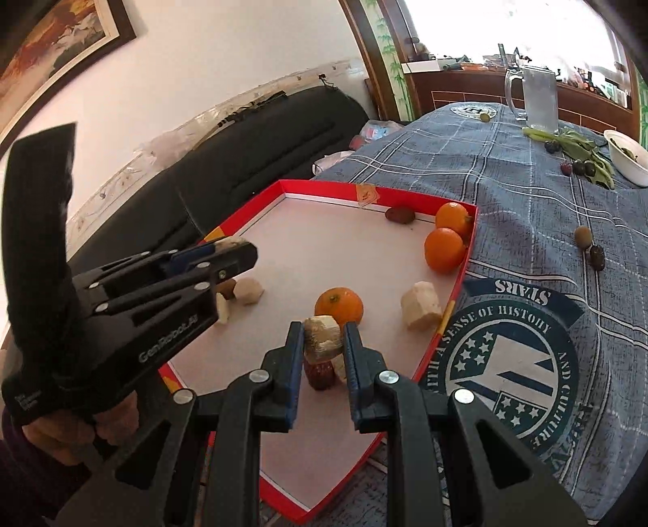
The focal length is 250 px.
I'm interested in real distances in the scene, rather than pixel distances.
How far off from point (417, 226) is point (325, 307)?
13.1 centimetres

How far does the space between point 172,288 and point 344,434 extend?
121 millimetres

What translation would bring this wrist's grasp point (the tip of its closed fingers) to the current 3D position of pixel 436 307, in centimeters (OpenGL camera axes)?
(6.9, 1.3, -0.9)

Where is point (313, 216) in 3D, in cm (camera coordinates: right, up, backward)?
(-1.0, 6.1, -29.1)

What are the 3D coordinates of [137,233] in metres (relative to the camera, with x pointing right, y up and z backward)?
(-0.681, 0.126, -0.738)

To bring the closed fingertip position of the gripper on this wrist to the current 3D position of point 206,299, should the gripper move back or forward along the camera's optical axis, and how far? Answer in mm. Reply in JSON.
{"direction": "back", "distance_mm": 30}

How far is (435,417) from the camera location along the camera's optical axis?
6.1 cm

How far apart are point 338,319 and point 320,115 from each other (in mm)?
1161

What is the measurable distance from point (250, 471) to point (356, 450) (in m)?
0.094

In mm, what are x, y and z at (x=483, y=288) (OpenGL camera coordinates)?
(125, -16, -163)

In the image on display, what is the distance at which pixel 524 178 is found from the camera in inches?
8.95

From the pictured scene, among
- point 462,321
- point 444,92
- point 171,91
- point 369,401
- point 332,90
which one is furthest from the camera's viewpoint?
point 332,90

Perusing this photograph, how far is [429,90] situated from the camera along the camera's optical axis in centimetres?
94.8

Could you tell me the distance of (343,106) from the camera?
3.540 ft

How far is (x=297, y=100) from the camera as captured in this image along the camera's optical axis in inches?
39.32

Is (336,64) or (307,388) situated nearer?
(307,388)

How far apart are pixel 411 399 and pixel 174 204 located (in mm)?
965

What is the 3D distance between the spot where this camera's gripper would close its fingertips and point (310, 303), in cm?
6.9

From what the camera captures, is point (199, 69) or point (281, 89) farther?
point (281, 89)

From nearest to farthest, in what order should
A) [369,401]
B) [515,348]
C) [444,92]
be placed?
[369,401], [515,348], [444,92]

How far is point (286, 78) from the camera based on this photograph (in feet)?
3.529

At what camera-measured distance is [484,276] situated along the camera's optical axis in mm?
169

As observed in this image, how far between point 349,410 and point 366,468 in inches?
1.52

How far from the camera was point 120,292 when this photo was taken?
0.388 ft

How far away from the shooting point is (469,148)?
31.8cm

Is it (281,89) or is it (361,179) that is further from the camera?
(281,89)

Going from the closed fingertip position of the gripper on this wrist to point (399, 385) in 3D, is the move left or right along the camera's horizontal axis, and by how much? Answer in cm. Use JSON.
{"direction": "right", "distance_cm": 2.4}
